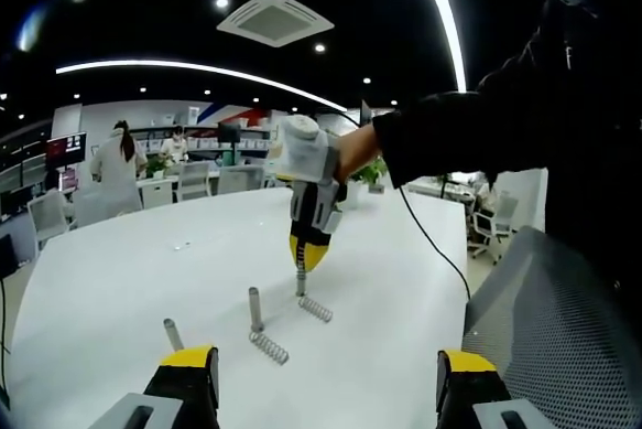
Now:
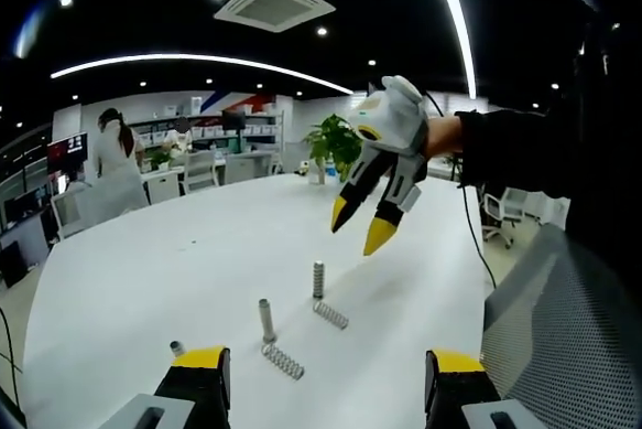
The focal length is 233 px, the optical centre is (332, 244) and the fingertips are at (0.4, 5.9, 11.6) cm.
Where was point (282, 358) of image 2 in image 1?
[268, 344]
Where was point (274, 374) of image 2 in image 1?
[260, 359]
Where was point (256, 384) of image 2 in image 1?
[242, 367]
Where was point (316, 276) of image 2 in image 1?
[299, 278]
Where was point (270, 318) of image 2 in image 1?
[258, 306]
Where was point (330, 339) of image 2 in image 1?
[315, 330]
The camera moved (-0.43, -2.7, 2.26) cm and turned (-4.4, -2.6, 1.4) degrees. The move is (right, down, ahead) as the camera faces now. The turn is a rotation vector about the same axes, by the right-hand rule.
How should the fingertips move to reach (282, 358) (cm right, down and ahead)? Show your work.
In image 1: (268, 344)
Lens distortion: significant, but it mostly cancels in the depth
Without the rotation = (268, 344) rotated by (4.4, 2.6, -1.4) degrees = (283, 324)
Shift in y = 324 - 358 = -34 px
Pixels from centre = 324 - 244 = 80 px
Depth = (focal length * move down - pixels from centre * move ahead) / shift = (233 * (-2.7) - 80 * 2.26) / (-34) = (-629.1 - 180.8) / (-34) = -809.9 / (-34) = 23.8 cm
Right of the camera ~ -5.7 cm
Down from the camera ~ 12.9 cm
From the fingertips = (right, down, depth) - fingertips = (-5.7, 12.9, 23.8) - (0.4, 5.9, 11.6) = (-6.1, 7.0, 12.2) cm
Is that point where the fingertips would close? no
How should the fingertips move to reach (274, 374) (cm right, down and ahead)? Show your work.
In image 1: (260, 359)
Lens distortion: too large to triangulate
Depth ~ 20.8 cm
Right of the camera ~ -6.0 cm
Down from the camera ~ 13.3 cm
From the fingertips = (right, down, depth) - fingertips = (-6.0, 13.3, 20.8) - (0.4, 5.9, 11.6) = (-6.4, 7.4, 9.2) cm
Is that point where the fingertips would close? no
